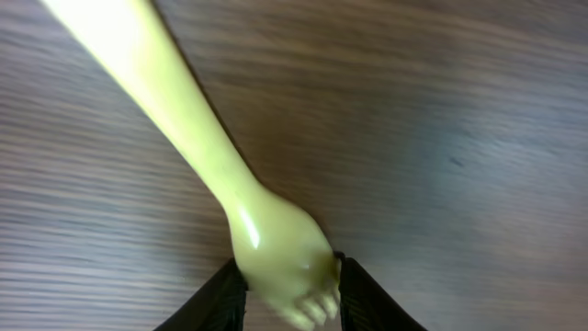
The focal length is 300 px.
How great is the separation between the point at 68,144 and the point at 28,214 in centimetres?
2.4

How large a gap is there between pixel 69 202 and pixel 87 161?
13mm

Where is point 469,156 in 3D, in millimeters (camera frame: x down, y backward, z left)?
(-3, -101, -60)

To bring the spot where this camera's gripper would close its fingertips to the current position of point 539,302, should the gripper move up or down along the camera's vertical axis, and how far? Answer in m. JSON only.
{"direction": "down", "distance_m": 0.025}

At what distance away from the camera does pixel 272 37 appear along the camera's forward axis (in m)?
0.08

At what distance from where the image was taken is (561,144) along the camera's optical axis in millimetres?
106

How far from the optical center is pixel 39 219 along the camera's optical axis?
0.08 metres

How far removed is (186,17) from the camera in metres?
0.07

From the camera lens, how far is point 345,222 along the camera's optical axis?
3.92 inches

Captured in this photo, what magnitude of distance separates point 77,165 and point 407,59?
0.10m

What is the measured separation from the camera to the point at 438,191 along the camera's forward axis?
103mm

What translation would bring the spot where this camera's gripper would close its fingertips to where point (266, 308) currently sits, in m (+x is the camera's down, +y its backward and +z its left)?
(0.016, -0.008, 0.009)

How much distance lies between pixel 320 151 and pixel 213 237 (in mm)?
43

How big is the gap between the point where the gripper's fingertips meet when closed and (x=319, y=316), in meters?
0.02

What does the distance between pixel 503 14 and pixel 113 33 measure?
0.360ft

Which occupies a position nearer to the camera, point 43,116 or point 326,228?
point 43,116

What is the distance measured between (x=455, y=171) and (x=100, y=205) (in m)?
0.11

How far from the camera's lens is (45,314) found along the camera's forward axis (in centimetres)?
9.0

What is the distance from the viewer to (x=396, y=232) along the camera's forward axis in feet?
0.34

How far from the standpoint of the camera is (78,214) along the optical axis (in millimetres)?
84

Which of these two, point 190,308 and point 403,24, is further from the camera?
point 403,24

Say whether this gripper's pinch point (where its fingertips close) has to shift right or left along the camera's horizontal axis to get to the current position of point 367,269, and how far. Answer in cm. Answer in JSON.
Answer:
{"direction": "right", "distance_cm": 2.7}

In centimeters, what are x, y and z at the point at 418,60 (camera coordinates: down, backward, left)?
(-3.2, -8.9, -3.7)

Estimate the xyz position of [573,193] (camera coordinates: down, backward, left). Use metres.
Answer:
(0.010, -0.114, -0.108)

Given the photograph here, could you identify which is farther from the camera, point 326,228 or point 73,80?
point 326,228
